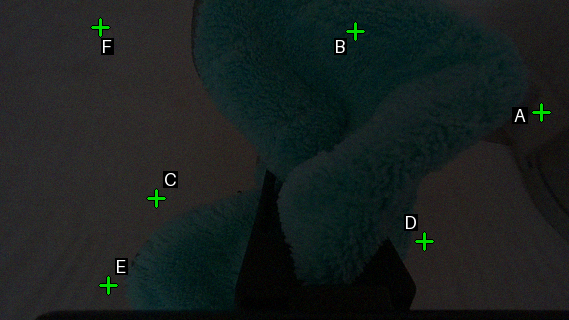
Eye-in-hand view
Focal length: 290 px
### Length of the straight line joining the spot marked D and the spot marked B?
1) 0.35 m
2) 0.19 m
2)

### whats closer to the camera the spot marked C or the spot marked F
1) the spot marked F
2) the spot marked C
2)

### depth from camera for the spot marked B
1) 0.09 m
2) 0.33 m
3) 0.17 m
1)

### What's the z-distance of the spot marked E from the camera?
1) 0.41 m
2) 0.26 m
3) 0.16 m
3)

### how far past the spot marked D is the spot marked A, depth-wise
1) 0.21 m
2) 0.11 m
2)

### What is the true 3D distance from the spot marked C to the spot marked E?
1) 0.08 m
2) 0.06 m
2)

